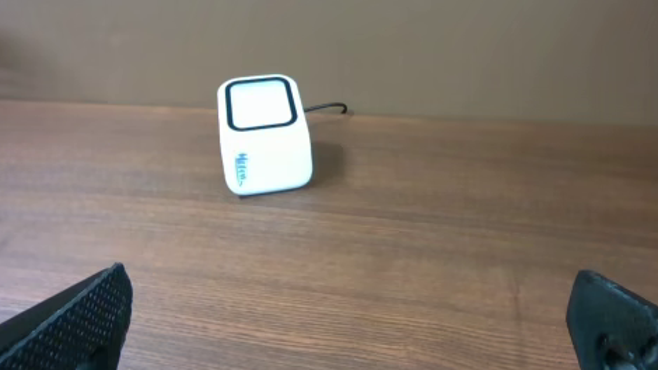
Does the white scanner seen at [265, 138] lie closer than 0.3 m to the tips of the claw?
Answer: no
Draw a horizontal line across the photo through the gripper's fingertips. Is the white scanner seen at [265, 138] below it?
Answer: no
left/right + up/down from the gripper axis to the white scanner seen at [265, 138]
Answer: 0.088 m to the left; 0.133 m down
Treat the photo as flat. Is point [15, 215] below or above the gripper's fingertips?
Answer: above
